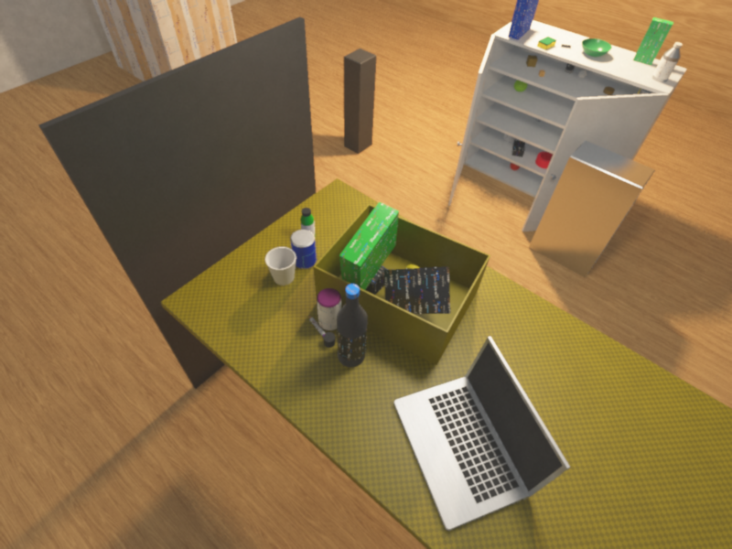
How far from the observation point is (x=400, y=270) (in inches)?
50.96

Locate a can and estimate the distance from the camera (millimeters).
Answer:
(304, 248), 1377 millimeters

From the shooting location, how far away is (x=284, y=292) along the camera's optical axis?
4.576 ft

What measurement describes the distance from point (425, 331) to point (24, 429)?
1.762 m

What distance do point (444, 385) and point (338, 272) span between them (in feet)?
1.539

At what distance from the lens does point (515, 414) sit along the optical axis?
1027mm

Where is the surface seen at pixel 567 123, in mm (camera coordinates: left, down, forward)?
(-941, -702, 2126)

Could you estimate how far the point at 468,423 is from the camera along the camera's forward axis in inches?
44.87

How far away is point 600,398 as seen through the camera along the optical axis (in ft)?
3.961

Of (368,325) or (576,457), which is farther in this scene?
(368,325)

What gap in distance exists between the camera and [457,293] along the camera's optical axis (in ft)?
4.627

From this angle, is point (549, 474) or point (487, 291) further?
point (487, 291)

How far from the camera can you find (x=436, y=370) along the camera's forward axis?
4.083ft

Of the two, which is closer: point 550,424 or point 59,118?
point 59,118

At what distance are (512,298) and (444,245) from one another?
0.913 ft

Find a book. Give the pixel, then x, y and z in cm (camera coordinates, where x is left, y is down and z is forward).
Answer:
(419, 289), at (-14.9, 4.2, 127.0)

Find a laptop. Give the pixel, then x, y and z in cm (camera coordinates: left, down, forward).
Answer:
(479, 441), at (-27.8, 40.8, 111.3)

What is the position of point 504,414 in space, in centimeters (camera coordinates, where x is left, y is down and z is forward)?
(-32.6, 33.0, 107.1)

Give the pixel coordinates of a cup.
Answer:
[280, 262]

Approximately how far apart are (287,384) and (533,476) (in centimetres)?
62.9

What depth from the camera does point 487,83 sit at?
8.732ft
